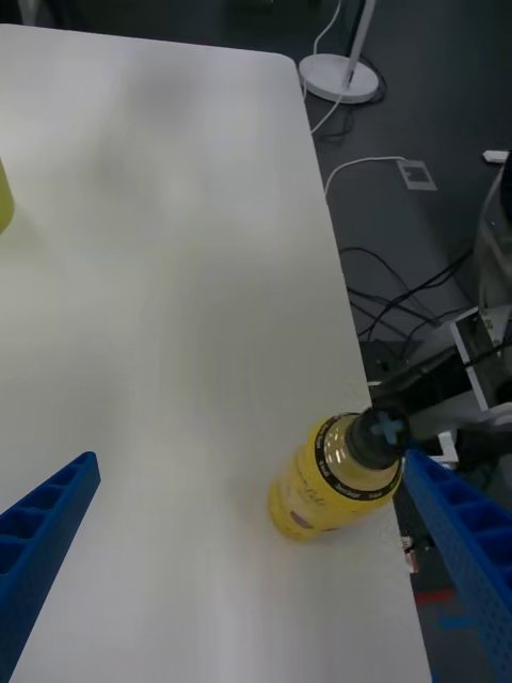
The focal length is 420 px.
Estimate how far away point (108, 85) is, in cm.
73.9
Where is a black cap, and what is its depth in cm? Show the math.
Pixel: (373, 440)
Edge pixels: (346, 439), (409, 439)
Apparent span = 409 − 346 = 63 px
True span ≈ 3.3 cm
Distance from the camera = focal length × true span / apparent span = 420 × 3.3 / 63 = 22.0 cm
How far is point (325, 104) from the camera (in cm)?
220.4
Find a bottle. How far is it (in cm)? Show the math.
Pixel: (340, 471)
Edge pixels: (317, 425), (362, 514)
Apparent span = √((362 − 317)² + (514 − 425)²) = 100 px
True span ≈ 5.8 cm
Distance from the camera = focal length × true span / apparent span = 420 × 5.8 / 100 = 24.4 cm
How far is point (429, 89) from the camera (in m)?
2.416
